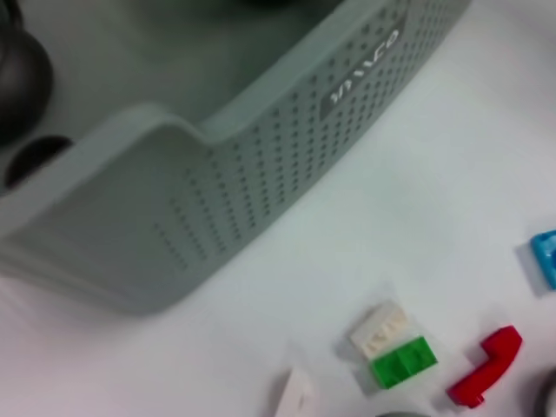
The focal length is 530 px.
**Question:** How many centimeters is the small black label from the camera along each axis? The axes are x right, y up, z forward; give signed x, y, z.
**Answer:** (3.2, 5.4, 23.8)

